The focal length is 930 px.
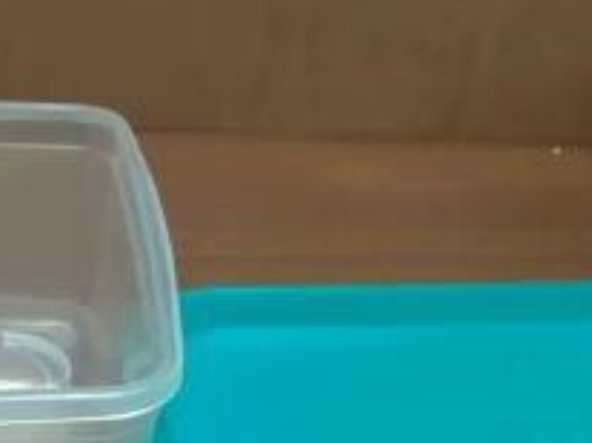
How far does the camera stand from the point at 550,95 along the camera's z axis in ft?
2.230

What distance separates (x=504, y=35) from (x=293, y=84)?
148mm

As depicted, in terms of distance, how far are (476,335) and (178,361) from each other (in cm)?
25.1

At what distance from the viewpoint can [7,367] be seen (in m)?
0.372

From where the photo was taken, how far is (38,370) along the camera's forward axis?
0.373 m

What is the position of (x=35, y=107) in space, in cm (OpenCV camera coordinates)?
(-10.0, -4.4, 35.3)

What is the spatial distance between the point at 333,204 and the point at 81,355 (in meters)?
0.227

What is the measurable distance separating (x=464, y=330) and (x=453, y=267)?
69 mm

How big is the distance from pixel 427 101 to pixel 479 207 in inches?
4.08

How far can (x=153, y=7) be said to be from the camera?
0.583 meters

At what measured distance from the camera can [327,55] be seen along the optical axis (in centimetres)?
62.5

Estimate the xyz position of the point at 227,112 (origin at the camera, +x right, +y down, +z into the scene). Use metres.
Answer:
(-0.047, -0.072, 0.629)

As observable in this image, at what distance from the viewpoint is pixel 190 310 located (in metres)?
0.417

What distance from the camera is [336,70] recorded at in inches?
24.89

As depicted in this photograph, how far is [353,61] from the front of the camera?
0.632 meters

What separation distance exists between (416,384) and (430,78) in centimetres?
29.6

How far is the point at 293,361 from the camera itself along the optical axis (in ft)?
1.353

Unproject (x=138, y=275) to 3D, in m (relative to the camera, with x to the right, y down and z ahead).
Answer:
(-0.046, 0.016, 0.268)
